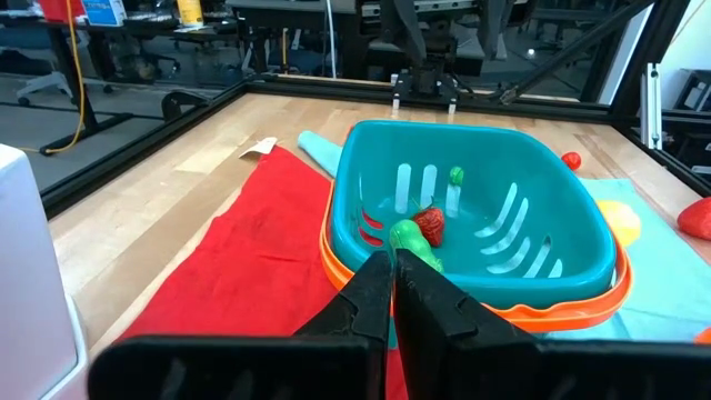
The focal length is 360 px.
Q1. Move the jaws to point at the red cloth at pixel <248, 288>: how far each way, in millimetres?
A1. 95 millimeters left and 98 millimeters down should do it.

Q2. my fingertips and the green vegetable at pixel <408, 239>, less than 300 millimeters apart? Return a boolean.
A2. true

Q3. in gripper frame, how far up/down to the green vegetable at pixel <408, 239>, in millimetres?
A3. The gripper's vertical error to the green vegetable at pixel <408, 239>, expressed in its own frame, is 69 millimeters down.

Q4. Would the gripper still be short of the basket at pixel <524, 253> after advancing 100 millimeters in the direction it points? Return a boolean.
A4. true

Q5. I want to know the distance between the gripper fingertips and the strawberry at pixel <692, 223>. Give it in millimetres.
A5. Something like 413 millimeters.

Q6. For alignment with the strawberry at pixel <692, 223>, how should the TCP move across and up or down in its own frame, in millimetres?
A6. The in-plane displacement from the gripper axis to the strawberry at pixel <692, 223> amounts to 327 millimeters right and 87 millimeters down.

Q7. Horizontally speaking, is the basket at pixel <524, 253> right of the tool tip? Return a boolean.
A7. true

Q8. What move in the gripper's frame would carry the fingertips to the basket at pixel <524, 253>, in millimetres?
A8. In the end effector's own frame, reaching the basket at pixel <524, 253> takes a move of 123 millimeters right, 81 millimeters down and 161 millimeters forward.

